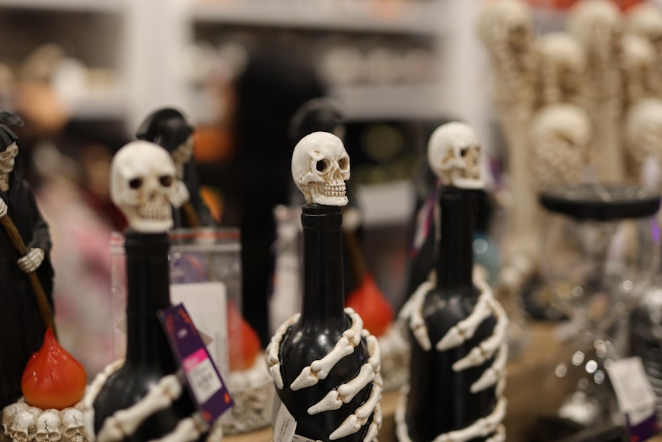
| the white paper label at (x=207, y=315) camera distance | 84.8cm. |
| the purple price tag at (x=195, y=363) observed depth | 68.7cm. |
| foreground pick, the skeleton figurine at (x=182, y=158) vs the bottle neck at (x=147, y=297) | The bottle neck. |
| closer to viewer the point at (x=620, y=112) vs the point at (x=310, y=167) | The point at (x=310, y=167). |
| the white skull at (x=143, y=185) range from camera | 67.0cm. |
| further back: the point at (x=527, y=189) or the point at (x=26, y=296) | The point at (x=527, y=189). |
